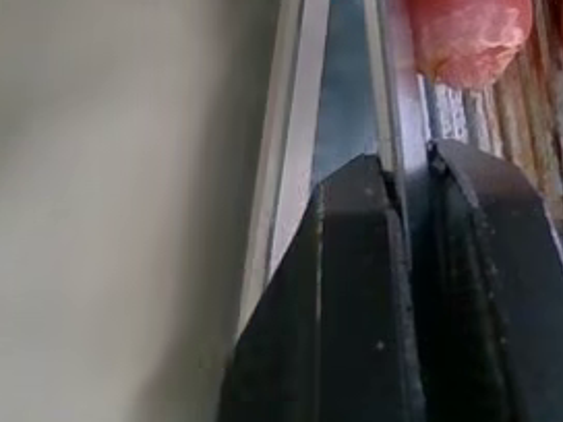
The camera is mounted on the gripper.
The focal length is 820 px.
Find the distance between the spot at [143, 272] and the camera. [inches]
About 10.7in from the camera.
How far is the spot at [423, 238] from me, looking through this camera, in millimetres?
83mm or so.
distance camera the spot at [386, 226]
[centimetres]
That's 7.2cm.
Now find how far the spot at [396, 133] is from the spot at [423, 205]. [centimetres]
Roughly 0.9cm in a straight line.
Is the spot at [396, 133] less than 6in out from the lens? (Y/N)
Y.
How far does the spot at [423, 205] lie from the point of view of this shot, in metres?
I'd estimate 0.085m.
